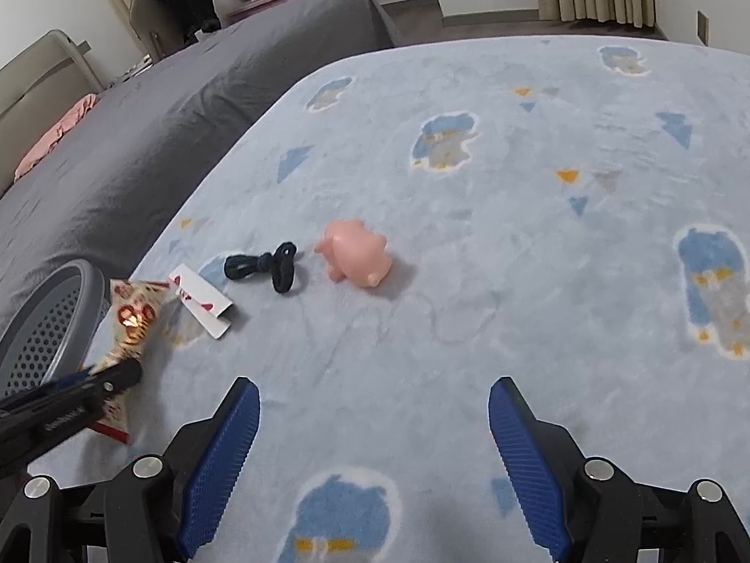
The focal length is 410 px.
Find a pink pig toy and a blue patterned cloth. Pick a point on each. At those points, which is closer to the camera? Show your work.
Pink pig toy: pixel (355, 253), depth ≈ 22.6 cm
Blue patterned cloth: pixel (646, 232), depth ≈ 19.9 cm
Depths: 19.9 < 22.6
Closer to the camera: blue patterned cloth
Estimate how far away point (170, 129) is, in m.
0.633
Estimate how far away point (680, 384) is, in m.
0.145
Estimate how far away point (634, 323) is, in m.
0.172
